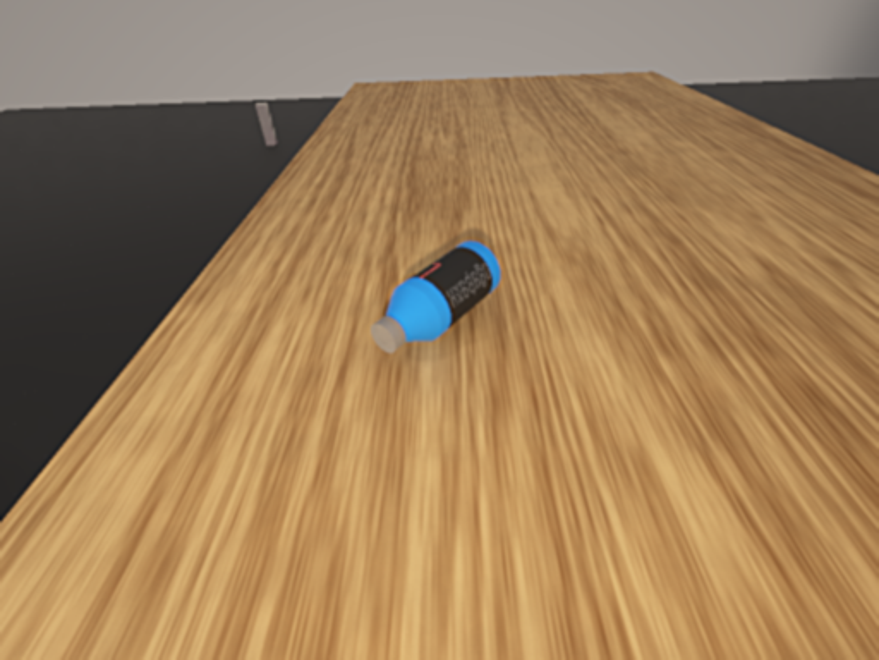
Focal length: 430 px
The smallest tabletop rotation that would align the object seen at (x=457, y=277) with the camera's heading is 40 deg.
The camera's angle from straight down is 50 deg.
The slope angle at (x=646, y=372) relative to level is 0 deg.
